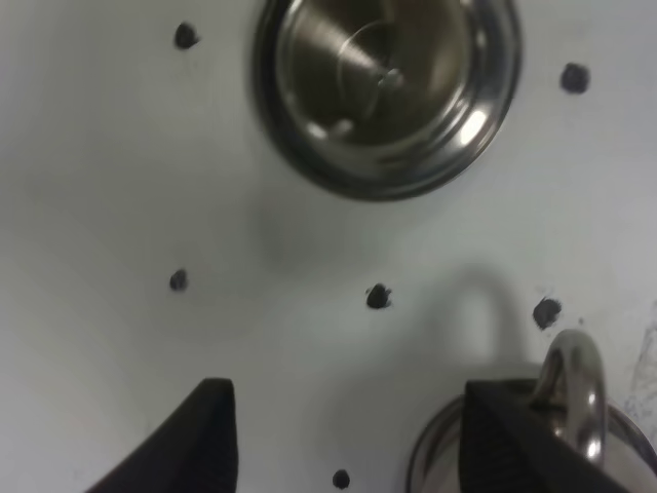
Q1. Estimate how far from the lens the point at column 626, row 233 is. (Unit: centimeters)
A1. approximately 23.2 centimeters

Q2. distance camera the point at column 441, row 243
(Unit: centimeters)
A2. approximately 24.7 centimeters

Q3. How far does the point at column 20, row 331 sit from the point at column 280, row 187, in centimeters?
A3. approximately 14.5 centimeters

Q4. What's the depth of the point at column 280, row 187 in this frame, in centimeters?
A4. approximately 25.6 centimeters

